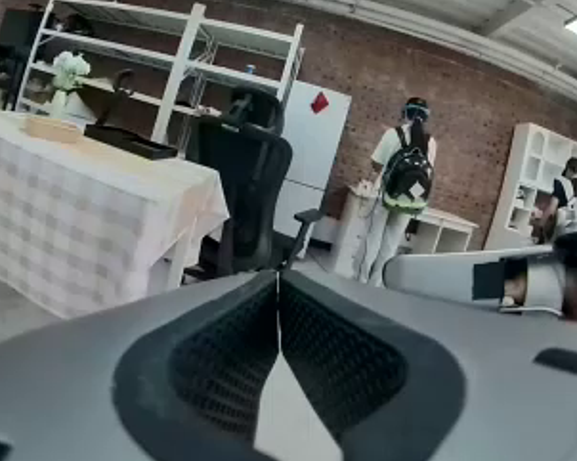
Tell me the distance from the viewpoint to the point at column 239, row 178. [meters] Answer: The point at column 239, row 178 sits about 1.200 m away.
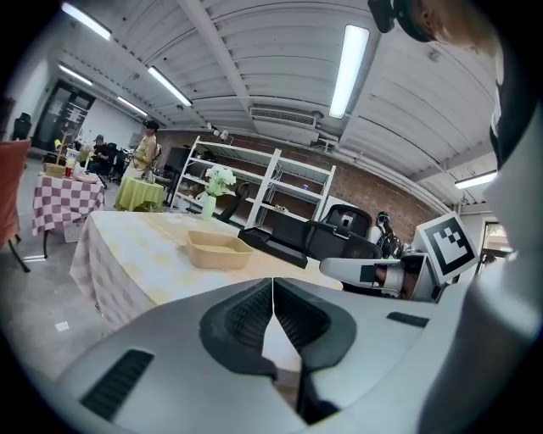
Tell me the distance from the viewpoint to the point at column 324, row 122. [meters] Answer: The point at column 324, row 122 sits about 2.013 m away.
